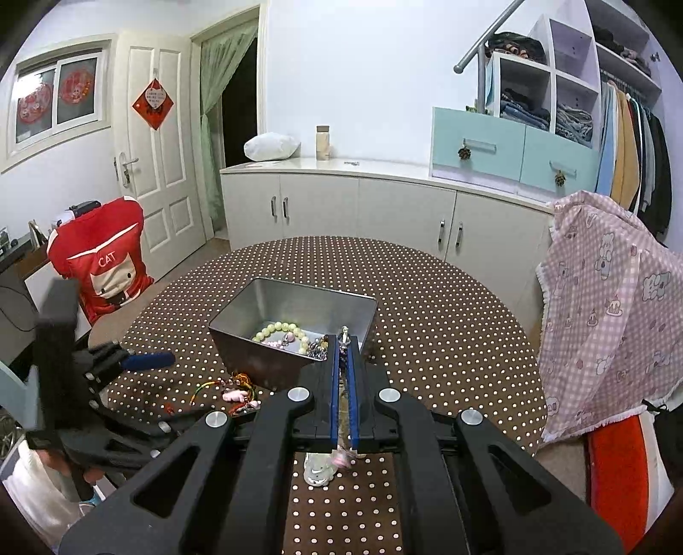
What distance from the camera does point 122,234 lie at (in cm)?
73.9

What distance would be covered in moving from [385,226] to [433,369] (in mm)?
821

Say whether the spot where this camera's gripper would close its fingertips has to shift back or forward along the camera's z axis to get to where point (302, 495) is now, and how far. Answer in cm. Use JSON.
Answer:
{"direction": "forward", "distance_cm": 1.9}

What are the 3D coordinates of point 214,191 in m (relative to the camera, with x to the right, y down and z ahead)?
(-1.151, -0.799, 2.124)

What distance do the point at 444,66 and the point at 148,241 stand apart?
2.154 m

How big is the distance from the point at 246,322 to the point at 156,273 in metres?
1.891

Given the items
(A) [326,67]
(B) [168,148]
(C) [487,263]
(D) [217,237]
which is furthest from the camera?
(D) [217,237]

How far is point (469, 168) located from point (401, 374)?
2.994ft

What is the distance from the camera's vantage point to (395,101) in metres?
1.119

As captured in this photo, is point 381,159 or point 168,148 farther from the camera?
point 168,148

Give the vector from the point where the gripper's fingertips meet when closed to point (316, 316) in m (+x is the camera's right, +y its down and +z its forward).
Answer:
(-0.028, 0.005, 0.161)

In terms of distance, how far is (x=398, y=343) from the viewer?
0.294 m

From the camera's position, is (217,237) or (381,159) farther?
(217,237)

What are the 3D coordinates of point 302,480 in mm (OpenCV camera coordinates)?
(-29, 156, 160)

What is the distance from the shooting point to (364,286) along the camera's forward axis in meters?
0.396

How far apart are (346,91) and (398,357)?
1.435 m

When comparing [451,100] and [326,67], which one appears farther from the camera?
[326,67]

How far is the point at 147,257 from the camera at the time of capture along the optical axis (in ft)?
5.069

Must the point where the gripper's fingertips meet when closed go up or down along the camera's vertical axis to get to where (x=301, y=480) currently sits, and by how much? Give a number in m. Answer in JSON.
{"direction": "down", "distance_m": 0.120}

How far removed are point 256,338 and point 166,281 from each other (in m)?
1.836

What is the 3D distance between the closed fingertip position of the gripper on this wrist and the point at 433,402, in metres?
0.150

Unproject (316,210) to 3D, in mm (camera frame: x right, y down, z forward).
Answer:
(-105, -292, 1103)

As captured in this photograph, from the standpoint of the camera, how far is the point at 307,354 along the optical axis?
27.2 cm

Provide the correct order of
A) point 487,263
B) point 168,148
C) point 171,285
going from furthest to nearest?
point 168,148 → point 487,263 → point 171,285

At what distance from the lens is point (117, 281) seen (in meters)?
0.731

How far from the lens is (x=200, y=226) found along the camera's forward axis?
6.946 feet

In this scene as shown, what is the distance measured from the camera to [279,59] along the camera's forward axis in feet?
3.896
